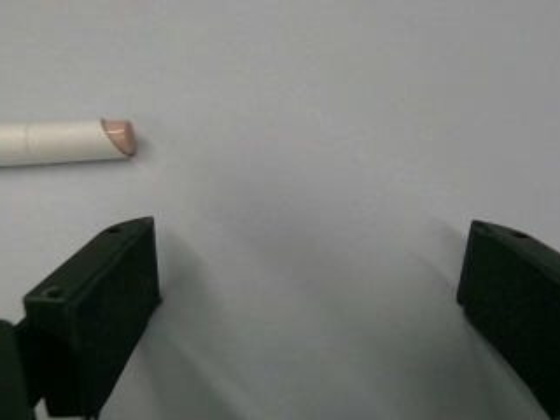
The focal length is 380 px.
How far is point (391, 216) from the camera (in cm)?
11.3
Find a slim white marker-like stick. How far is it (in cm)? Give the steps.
Pixel: (35, 144)
Endpoints: (16, 125), (18, 166)
Size in the image = √((18 − 16)² + (166 − 125)²) = 41 px
Physical size ≈ 1.2 cm
Distance = focal length × physical size ÷ size in the image = 380 × 1.2 ÷ 41 = 11.1 cm
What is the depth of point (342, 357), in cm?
9.4
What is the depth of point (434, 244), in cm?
10.9
